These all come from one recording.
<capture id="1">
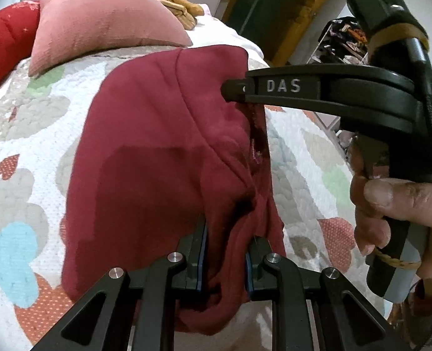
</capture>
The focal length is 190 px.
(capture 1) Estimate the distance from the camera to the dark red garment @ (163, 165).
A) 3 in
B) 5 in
B)
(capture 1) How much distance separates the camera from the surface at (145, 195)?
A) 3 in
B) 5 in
B)
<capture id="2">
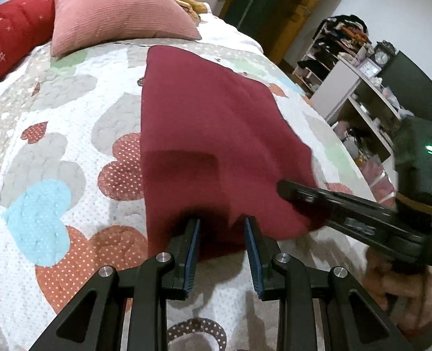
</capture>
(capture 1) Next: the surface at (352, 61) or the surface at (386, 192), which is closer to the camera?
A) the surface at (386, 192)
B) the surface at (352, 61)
A)
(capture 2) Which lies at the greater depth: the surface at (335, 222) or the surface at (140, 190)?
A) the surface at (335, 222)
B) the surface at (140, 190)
B)
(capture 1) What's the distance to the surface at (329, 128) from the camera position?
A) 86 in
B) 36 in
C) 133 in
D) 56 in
D)
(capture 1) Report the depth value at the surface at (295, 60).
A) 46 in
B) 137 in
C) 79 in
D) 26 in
C)
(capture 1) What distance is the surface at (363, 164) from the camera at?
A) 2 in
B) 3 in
B)
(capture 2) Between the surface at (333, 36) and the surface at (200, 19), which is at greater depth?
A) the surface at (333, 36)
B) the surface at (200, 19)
A)
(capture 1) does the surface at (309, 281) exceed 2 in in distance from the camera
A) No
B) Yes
B)
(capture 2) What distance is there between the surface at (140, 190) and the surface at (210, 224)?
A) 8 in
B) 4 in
B)
